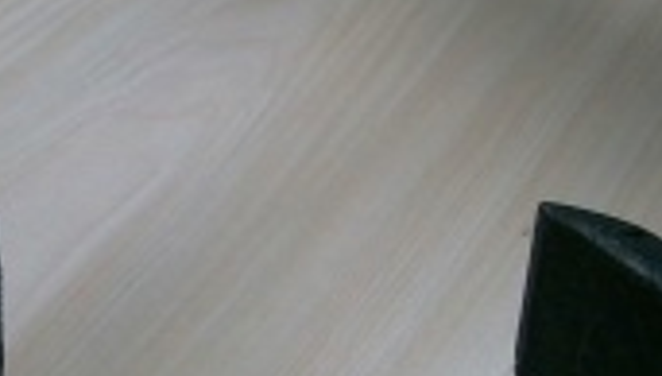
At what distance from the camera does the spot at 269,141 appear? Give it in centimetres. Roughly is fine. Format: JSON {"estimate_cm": 28}
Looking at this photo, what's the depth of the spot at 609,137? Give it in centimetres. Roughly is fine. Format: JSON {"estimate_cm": 34}
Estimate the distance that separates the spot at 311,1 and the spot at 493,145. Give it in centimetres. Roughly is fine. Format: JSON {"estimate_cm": 8}
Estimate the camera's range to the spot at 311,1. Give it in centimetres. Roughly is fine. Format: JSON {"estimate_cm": 32}
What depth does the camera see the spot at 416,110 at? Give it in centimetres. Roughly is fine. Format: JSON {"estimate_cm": 31}
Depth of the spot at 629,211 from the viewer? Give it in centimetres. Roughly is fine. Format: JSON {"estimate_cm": 32}
